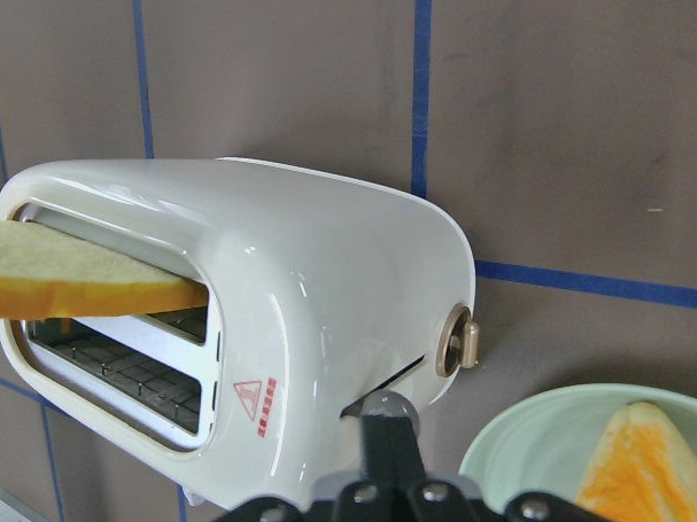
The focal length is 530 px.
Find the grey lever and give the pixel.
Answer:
[386, 410]

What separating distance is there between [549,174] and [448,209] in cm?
6.1

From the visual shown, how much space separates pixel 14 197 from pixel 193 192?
11.2 centimetres

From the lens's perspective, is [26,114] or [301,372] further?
[26,114]

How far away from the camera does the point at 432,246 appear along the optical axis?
0.267 m

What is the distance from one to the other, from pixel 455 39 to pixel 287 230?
166 millimetres

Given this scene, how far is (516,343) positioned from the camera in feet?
1.029

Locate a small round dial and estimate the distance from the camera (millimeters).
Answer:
(457, 343), 278 millimeters

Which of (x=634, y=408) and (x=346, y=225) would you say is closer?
(x=346, y=225)

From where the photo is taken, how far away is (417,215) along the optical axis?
277mm

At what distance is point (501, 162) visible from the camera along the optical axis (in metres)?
0.295

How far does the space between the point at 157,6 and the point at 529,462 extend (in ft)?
1.363

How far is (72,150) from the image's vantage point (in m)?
0.501

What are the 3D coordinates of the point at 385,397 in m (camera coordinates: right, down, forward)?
(0.014, 0.051, 0.198)

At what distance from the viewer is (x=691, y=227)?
0.254 m

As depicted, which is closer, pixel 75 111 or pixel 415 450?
pixel 415 450

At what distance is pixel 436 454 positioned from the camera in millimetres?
361

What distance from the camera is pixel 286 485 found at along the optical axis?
0.199 meters

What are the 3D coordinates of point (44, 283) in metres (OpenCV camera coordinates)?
(-0.101, 0.008, 0.176)

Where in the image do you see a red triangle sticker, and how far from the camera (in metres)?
(253, 392), 0.198 metres
